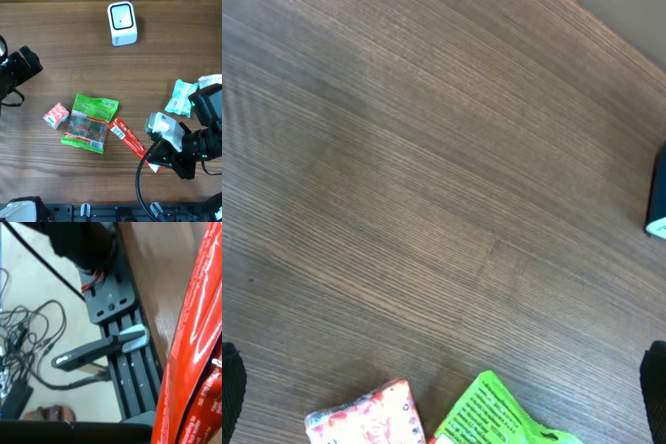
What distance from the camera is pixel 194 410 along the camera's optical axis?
0.082 metres

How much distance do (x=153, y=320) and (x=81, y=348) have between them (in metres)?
0.095

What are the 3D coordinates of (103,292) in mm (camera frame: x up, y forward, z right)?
(52, 437, -7)

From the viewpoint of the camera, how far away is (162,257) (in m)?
0.436

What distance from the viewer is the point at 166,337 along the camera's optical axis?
0.401m

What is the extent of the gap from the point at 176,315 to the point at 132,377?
0.093m

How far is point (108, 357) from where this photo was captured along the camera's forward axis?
425mm

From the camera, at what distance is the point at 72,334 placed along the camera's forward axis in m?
1.576

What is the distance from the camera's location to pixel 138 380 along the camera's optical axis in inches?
15.49

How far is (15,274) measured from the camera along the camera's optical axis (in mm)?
1932

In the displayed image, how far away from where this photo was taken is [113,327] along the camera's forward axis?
1.400ft

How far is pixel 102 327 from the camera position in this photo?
0.435 meters

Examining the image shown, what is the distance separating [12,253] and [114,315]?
172.3 cm

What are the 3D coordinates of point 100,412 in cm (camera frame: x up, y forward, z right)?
(-33.6, 141.7, -3.8)

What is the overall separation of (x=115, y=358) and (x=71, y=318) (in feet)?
3.945

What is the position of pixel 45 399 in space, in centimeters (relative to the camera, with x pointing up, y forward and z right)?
(-31.1, 161.5, -29.5)

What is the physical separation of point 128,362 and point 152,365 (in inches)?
1.33
